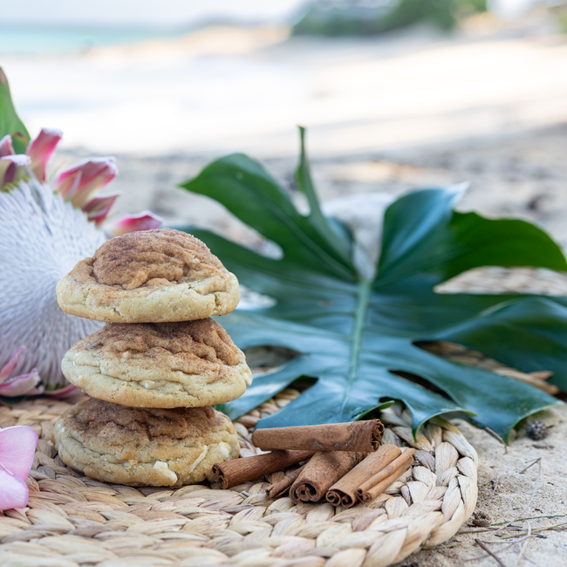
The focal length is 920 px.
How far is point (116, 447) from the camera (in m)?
0.469
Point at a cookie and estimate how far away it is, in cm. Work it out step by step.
Location: (159, 365)
Edge pixels: (61, 363), (249, 370)
Span in the image = √((249 - 61)² + (370 - 363)²) = 188 px
Real span ≈ 9.5 cm
Distance = focal length · real span / span in the image = 920 · 9.5 / 188 = 46.5 cm
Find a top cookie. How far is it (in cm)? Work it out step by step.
Location: (149, 281)
Edge pixels: (57, 286), (235, 277)
Span in the image = √((235 - 57)² + (286 - 277)²) = 178 px
Real span ≈ 8.9 cm
Distance = focal length · real span / span in the image = 920 · 8.9 / 178 = 46.0 cm
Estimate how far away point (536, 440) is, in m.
0.559
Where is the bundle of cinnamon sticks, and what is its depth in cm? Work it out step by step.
Location: (326, 463)
Edge pixels: (213, 467), (412, 460)
Span in the image = √((412 - 213)² + (467 - 460)²) = 199 px
Real span ≈ 10.3 cm
Distance = focal length · real span / span in the image = 920 · 10.3 / 199 = 47.6 cm
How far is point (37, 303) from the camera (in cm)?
53.6
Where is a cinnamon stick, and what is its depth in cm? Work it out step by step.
Location: (322, 437)
Edge pixels: (252, 440), (383, 433)
Span in the image = √((383 - 252)² + (440 - 433)²) = 131 px
Real span ≈ 6.8 cm
Distance = focal length · real span / span in the image = 920 · 6.8 / 131 = 47.8 cm
